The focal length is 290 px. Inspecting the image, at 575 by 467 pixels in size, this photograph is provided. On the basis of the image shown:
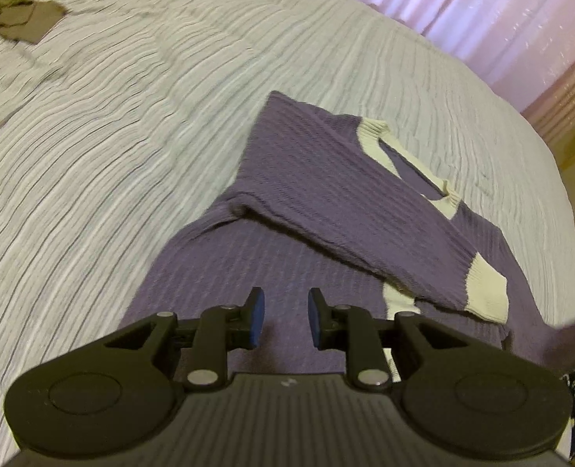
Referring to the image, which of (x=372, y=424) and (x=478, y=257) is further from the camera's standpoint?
(x=478, y=257)

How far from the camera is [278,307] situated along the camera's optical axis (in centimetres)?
23.3

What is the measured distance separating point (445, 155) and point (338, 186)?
29.2 centimetres

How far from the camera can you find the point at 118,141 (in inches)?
9.89

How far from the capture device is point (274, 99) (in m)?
0.339

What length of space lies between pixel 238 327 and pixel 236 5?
64.2cm

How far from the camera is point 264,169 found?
293mm

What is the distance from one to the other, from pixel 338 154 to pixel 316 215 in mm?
97

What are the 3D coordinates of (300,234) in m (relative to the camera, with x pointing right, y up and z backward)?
(0.012, -0.001, -0.273)

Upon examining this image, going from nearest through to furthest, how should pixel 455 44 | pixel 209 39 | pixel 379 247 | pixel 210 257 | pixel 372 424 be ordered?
pixel 372 424
pixel 210 257
pixel 379 247
pixel 209 39
pixel 455 44

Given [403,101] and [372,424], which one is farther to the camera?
[403,101]

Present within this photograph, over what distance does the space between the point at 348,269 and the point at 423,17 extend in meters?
1.588

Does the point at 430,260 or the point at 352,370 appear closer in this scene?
the point at 352,370

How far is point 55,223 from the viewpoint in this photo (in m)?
0.187

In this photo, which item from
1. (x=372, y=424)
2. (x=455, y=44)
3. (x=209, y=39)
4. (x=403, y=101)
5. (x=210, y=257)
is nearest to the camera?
(x=372, y=424)

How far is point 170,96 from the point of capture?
0.308 m

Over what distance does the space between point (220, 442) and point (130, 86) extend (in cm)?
38.6

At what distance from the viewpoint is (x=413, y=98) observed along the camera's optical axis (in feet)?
1.709

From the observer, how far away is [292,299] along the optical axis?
0.241m

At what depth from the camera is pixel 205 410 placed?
0.167ft

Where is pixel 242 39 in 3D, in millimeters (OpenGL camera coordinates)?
(-78, 328, -410)

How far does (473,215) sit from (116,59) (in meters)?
0.595

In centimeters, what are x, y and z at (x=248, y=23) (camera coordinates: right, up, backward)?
(-7.4, 39.5, -44.1)
